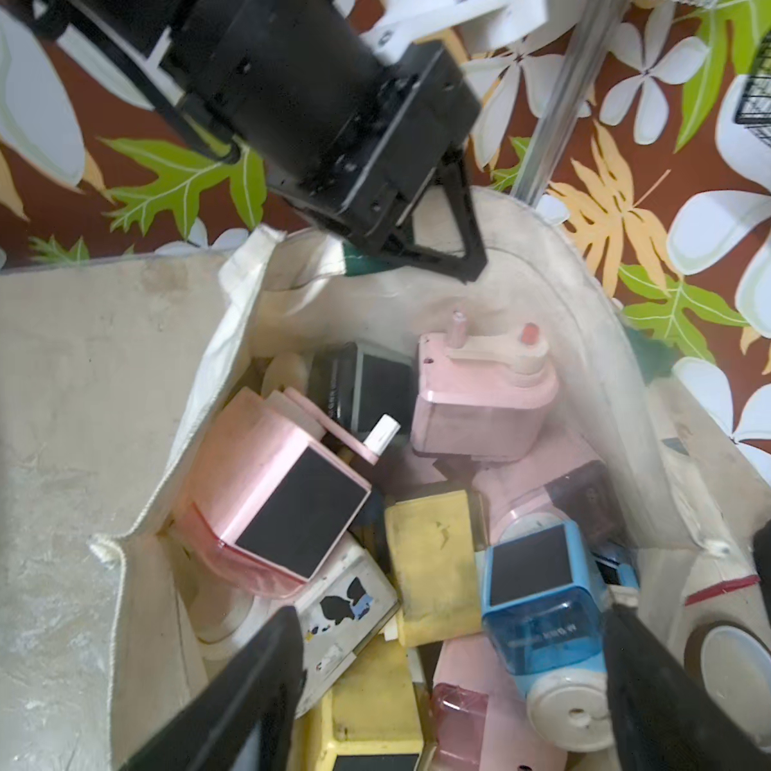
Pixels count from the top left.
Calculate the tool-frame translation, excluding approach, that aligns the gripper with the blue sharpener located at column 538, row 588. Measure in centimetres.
right: 4.1, down: 8.9
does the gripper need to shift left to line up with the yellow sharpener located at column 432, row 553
Yes
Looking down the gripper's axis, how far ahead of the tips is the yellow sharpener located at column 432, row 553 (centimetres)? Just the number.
12.2
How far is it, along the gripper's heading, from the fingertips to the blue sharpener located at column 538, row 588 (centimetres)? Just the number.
8.4
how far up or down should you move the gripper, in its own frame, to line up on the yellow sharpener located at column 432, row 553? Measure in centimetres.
down: 10.8
